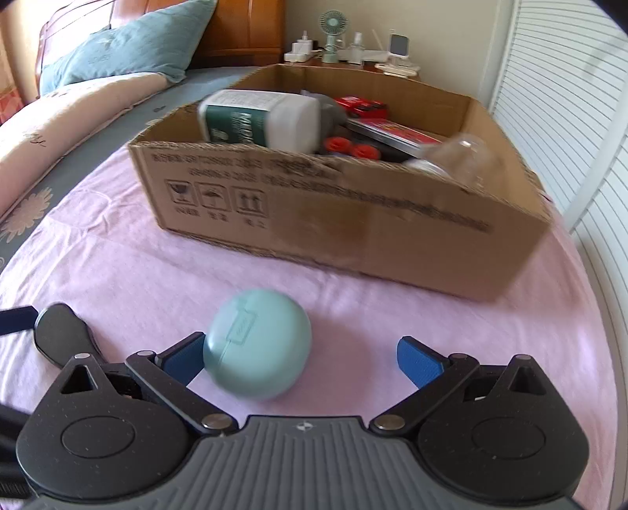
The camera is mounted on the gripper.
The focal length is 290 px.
Measured from the camera, point (451, 158) is 17 cm away.
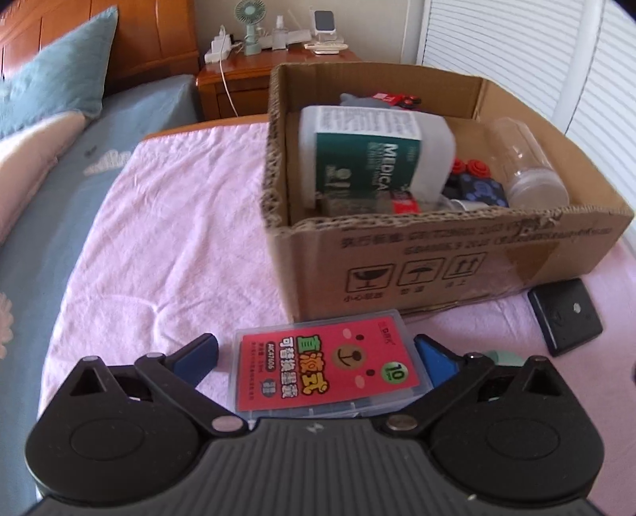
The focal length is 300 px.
Measured from the camera, point (153, 326) is 16 cm away.
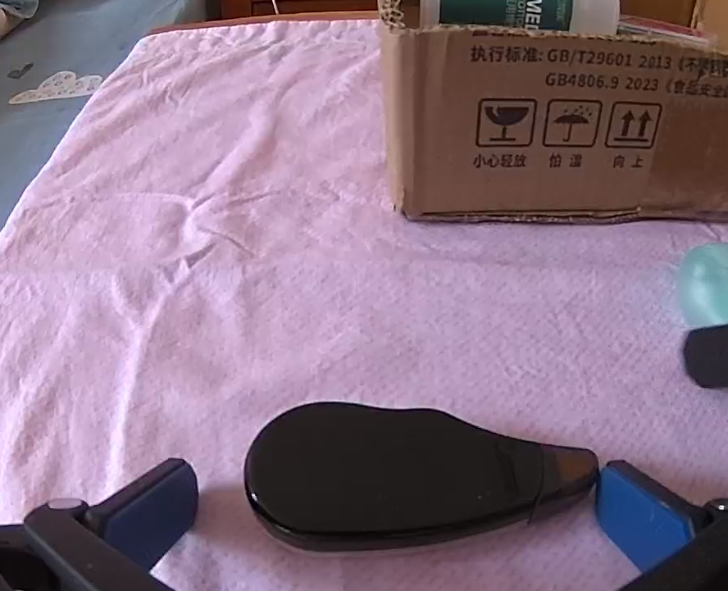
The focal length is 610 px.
Measured from the camera, point (631, 155) is 21 cm away.
